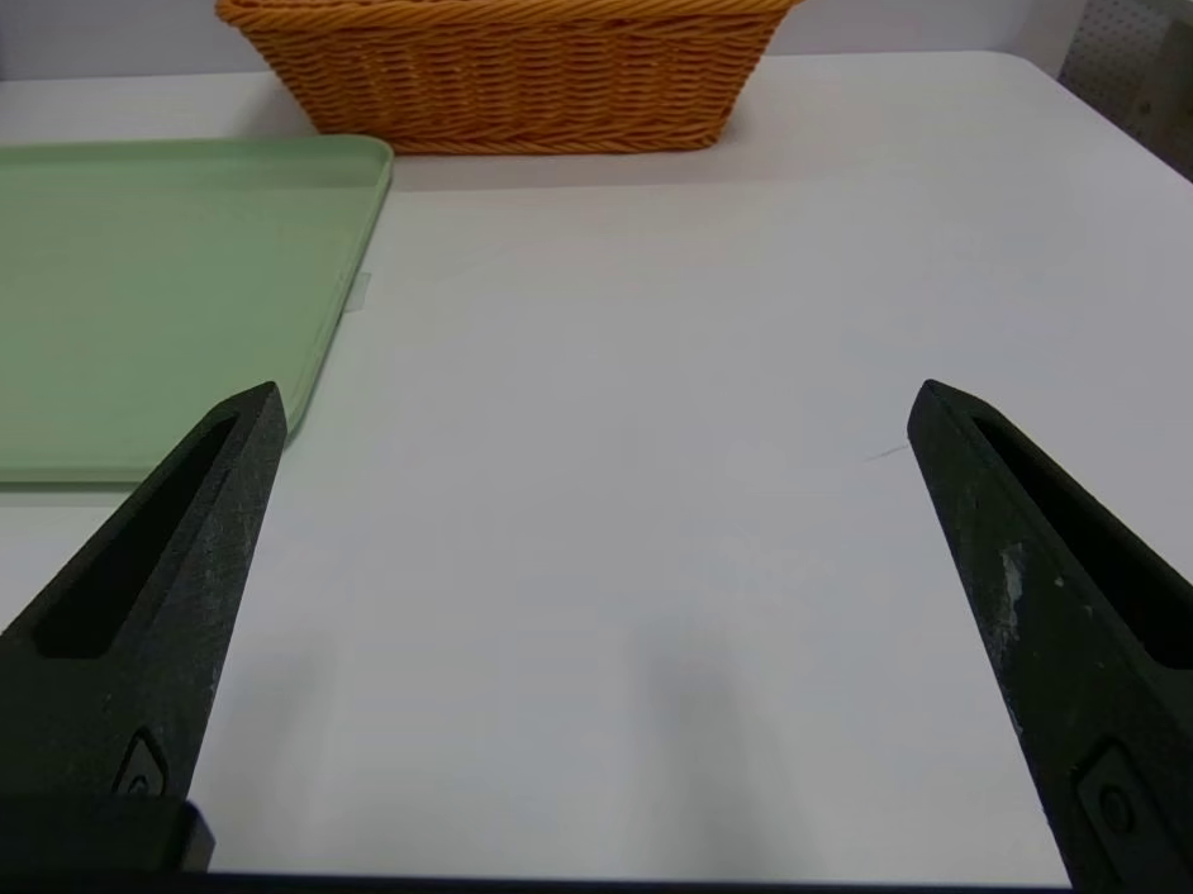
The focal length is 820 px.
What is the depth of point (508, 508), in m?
0.257
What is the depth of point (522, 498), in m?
0.260
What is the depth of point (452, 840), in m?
0.183
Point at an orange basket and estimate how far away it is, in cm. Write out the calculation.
Location: (435, 66)
Edges: (272, 68), (752, 68)
Apparent size = 752 - 272 = 480 px
Physical size: about 24.2 cm
Distance from the camera = focal length * physical size / apparent size = 820 * 24.2 / 480 = 41.3 cm
